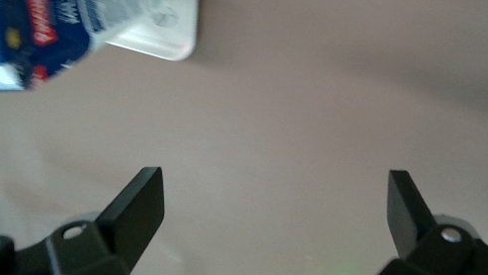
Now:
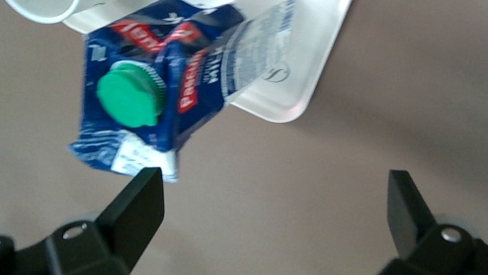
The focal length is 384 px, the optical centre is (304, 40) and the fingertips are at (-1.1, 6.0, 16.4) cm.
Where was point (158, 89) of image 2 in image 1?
out of view
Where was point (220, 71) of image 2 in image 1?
[80, 13]
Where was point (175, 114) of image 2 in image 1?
[11, 38]
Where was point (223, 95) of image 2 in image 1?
[88, 32]
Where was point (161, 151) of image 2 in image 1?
out of view
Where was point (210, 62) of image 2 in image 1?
[61, 4]
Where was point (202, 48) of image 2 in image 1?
out of view
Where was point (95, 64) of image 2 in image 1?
out of view
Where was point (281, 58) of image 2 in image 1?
[161, 4]
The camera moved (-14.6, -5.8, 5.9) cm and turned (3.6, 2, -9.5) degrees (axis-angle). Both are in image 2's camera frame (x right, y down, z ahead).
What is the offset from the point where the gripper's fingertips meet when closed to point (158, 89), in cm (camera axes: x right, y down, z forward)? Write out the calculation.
In image 1: out of view, so can't triangulate
Estimated depth ≈ 19.0 cm
Right of the camera = (x - centre x) × depth / focal length = (158 - 304) × 19.0 / 384 = -7.2 cm
Down from the camera = (y - centre y) × depth / focal length = (89 - 40) × 19.0 / 384 = 2.4 cm
Offset = (right, down, depth) - fingertips = (-7.2, 2.4, 19.0) - (-1.1, 6.0, 16.4) = (-6.1, -3.6, 2.6) cm
Between the fingers? no
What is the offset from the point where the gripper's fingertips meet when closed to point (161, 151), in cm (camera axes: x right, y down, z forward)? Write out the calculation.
In image 1: out of view, so can't triangulate
Estimated depth ≈ 19.2 cm
Right of the camera = (x - centre x) × depth / focal length = (161 - 304) × 19.2 / 384 = -7.1 cm
Down from the camera = (y - centre y) × depth / focal length = (151 - 40) × 19.2 / 384 = 5.5 cm
Offset = (right, down, depth) - fingertips = (-7.1, 5.5, 19.2) - (-1.1, 6.0, 16.4) = (-6.0, -0.5, 2.8) cm
Between the fingers? no
